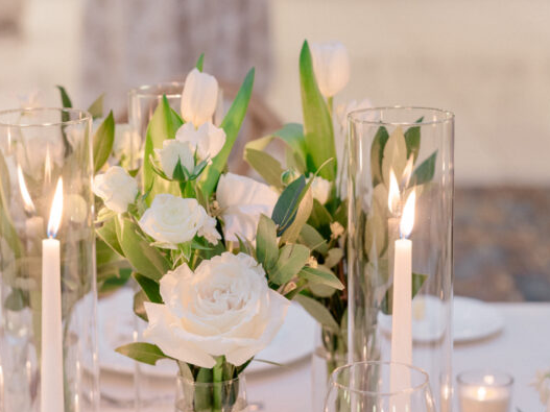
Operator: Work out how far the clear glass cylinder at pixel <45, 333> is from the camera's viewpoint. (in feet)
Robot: 4 feet
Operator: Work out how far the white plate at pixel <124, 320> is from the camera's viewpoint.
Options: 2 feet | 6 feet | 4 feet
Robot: 6 feet
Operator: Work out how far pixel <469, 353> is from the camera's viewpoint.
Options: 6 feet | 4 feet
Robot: 6 feet
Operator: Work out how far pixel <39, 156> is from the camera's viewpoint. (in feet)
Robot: 4 feet
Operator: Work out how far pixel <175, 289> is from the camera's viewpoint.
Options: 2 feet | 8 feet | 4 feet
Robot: 4 feet
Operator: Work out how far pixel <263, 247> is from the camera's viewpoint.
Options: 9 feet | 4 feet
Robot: 4 feet
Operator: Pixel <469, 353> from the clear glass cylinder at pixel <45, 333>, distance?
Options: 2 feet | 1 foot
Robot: 2 feet
